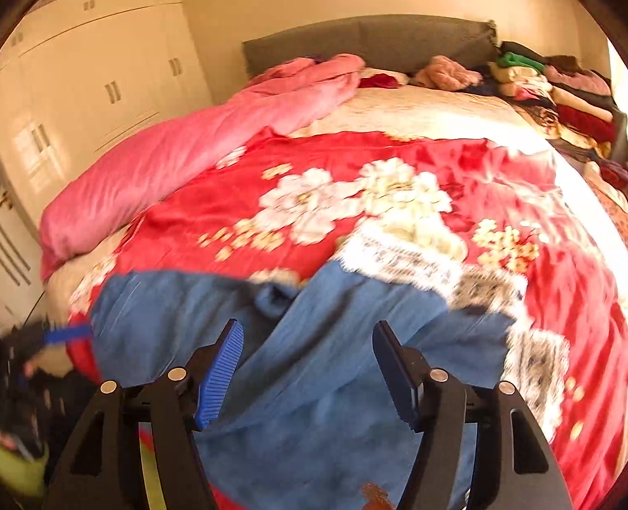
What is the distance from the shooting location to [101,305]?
23.2cm

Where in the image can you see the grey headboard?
(371,39)

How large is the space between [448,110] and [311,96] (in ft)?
1.758

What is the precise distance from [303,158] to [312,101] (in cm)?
52.0

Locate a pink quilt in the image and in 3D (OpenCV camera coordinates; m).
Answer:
[179, 157], at (-0.333, -0.246, 0.529)

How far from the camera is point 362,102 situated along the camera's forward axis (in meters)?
0.951

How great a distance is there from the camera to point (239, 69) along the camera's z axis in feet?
6.570

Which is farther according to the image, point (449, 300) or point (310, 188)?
point (310, 188)

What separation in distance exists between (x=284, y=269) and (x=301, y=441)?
0.595 feet

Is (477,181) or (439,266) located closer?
(439,266)

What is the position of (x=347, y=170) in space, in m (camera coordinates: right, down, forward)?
(0.057, -0.142, 0.403)

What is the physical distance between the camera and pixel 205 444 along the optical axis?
15.1 centimetres

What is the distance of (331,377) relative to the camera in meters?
0.167

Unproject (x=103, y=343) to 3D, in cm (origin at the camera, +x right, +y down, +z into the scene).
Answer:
(-25.0, 10.3, 20.6)

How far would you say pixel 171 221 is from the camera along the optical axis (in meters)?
0.414

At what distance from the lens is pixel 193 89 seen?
2.104m

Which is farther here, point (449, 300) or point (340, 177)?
point (340, 177)

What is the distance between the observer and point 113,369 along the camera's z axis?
0.195m

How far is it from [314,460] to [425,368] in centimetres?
12.7
